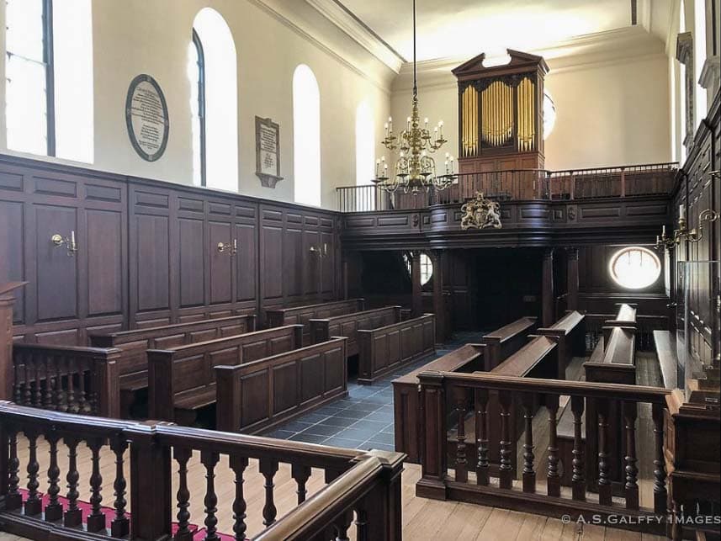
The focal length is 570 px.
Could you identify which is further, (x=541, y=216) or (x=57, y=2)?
(x=541, y=216)

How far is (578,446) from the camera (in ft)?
11.9

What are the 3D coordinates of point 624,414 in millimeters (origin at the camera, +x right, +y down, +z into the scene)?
(1680, 915, 3616)

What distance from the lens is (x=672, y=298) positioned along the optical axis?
997 cm

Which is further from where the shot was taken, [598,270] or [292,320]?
[598,270]

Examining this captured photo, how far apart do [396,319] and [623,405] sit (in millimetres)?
9067

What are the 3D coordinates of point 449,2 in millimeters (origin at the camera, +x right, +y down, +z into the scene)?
(2102, -6309, 13391)

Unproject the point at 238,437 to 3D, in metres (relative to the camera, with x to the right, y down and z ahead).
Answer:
(-0.62, 0.84, 2.87)

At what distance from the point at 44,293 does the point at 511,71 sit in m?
11.9

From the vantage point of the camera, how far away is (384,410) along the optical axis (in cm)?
750

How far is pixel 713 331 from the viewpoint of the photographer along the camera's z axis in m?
2.06

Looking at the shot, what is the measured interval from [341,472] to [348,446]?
10.9 ft

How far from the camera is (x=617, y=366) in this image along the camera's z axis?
4.14m

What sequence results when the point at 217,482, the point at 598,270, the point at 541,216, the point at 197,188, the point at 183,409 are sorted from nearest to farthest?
1. the point at 217,482
2. the point at 183,409
3. the point at 197,188
4. the point at 541,216
5. the point at 598,270

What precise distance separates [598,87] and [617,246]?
447 centimetres

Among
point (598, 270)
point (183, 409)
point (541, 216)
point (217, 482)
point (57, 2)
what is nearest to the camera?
point (217, 482)

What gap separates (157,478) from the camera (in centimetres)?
307

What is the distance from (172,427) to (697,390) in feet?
8.70

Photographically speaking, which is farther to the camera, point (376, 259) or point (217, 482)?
point (376, 259)

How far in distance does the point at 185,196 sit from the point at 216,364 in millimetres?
3910

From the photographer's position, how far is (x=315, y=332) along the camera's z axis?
30.6 ft

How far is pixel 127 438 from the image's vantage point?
3.10 metres

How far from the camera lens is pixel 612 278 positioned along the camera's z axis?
15.3 metres
